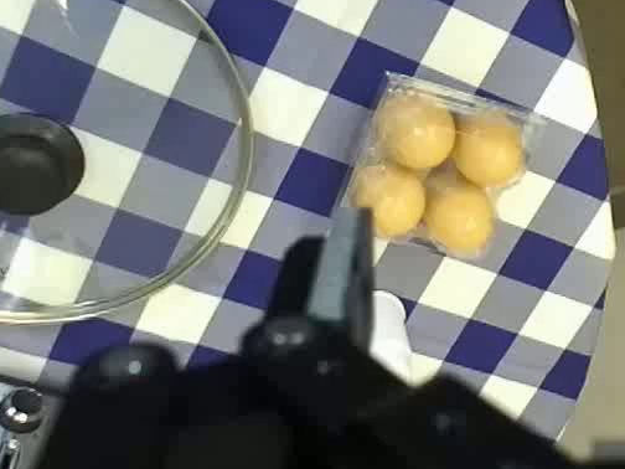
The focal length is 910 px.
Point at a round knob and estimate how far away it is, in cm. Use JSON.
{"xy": [25, 158], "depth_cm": 49.4}
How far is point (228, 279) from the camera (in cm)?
60.8
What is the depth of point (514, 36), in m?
0.58
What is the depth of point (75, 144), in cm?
51.2
